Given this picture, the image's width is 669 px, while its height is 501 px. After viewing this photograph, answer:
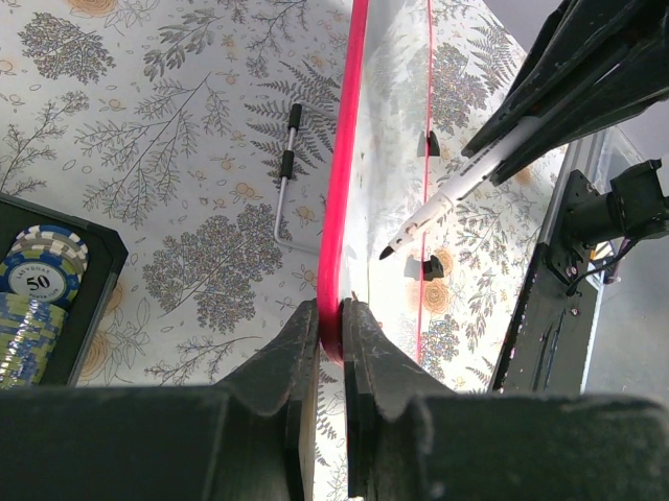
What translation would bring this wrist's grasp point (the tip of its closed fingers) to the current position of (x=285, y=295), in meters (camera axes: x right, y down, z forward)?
(-0.042, 0.018, 0.234)

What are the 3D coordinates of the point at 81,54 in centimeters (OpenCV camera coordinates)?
(-19.9, -15.4, 35.4)

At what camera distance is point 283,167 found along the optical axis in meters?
0.412

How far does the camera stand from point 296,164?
0.426 metres

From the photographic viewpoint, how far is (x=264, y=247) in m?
0.386

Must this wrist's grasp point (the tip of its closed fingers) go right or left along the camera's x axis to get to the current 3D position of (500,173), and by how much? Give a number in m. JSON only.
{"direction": "right", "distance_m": 0.066}

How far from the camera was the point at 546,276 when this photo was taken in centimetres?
57.2

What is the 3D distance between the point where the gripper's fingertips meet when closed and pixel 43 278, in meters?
0.194

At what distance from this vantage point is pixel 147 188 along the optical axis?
1.148 feet

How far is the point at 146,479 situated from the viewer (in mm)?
30

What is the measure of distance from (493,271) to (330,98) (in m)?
0.273

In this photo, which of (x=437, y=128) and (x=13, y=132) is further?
(x=437, y=128)

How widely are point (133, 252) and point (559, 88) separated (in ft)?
0.958

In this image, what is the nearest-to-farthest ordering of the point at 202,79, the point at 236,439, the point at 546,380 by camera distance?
1. the point at 236,439
2. the point at 202,79
3. the point at 546,380

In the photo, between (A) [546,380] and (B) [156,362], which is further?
(A) [546,380]

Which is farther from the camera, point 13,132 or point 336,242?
point 13,132

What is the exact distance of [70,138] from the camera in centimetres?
33.2

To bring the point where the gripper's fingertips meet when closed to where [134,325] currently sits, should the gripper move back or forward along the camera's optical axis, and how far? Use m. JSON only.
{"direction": "forward", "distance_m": 0.169}

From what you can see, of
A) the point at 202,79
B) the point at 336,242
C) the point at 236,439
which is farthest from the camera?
the point at 202,79

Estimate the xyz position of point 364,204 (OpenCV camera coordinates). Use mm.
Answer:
(12, -18, 176)

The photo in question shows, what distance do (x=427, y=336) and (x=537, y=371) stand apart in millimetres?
167

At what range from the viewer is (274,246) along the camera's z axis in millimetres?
391

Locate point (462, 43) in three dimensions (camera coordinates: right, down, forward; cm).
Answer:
(18.1, -29.4, 63.2)

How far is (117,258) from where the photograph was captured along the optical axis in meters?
0.278

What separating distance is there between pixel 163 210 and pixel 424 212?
24.3 cm

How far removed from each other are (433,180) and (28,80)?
389 millimetres

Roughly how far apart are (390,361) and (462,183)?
107 mm
